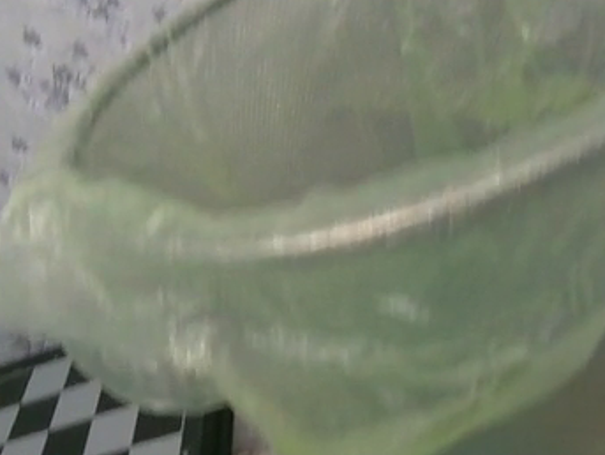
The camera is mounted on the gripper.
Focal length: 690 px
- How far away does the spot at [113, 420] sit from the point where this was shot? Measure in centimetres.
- approx. 51.1 centimetres
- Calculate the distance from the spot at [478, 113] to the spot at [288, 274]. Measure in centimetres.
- approx. 26.6 centimetres
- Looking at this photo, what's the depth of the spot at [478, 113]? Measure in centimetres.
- approx. 40.1 centimetres
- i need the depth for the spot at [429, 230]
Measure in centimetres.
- approx. 15.6 centimetres
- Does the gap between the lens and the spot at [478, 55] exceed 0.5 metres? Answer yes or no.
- no
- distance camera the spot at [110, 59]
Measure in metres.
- approx. 0.495 metres
